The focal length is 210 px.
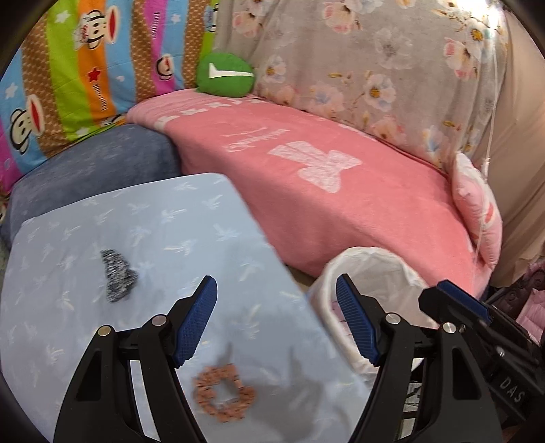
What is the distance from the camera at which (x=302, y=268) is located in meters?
0.547

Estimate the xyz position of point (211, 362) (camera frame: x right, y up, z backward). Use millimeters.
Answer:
(-84, -176, -212)

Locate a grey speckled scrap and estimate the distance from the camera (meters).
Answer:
[117, 274], 0.249 meters

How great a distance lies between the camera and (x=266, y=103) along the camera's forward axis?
100.4cm

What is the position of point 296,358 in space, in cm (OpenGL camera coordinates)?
(2.6, -18.0, -23.6)

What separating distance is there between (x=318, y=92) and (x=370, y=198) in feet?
2.409

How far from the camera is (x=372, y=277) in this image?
1.401ft

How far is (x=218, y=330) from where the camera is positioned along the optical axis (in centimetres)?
24.7

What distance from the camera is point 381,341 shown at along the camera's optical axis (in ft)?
0.225

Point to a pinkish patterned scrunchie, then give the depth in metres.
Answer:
(223, 391), 0.187 metres

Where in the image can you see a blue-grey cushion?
(89, 167)

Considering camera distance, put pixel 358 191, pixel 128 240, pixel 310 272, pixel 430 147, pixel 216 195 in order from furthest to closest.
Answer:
pixel 430 147 > pixel 310 272 > pixel 358 191 > pixel 216 195 > pixel 128 240

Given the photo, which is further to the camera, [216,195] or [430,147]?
[430,147]

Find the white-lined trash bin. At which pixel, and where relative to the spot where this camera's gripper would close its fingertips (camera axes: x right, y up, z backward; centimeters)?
(371, 272), offset (20.7, -7.5, -29.0)

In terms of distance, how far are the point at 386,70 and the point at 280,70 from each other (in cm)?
55.8

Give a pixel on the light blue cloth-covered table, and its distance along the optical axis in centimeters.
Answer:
(163,224), 35.8 centimeters

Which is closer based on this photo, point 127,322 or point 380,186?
point 127,322

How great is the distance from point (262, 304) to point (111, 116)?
105.1 centimetres

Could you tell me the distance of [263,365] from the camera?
223 mm

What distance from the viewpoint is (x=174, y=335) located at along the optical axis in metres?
0.070

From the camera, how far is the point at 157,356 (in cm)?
5.5

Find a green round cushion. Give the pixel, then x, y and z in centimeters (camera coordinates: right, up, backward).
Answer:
(224,73), at (-30.0, 85.0, -94.5)

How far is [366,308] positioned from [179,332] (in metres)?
0.084
